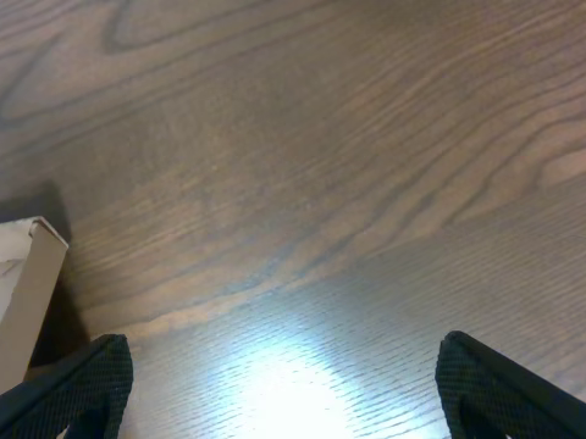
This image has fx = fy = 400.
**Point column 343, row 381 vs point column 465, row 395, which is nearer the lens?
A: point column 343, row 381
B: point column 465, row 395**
B

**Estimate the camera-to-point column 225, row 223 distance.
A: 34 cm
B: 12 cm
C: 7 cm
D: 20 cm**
A

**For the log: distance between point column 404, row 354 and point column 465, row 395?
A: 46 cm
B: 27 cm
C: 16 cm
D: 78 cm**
B

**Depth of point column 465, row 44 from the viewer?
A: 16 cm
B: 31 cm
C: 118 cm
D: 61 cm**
B

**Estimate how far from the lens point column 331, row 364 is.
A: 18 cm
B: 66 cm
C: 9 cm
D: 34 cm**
D

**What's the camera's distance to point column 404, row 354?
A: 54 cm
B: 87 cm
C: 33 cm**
C

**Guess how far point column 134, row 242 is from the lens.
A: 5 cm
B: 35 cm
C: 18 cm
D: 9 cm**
B

